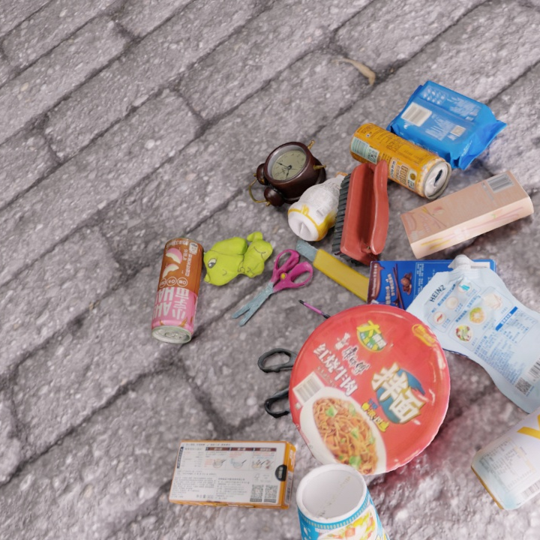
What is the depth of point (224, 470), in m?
0.823
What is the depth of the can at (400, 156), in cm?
96.0
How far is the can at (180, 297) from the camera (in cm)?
97.9
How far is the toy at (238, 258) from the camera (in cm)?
99.0
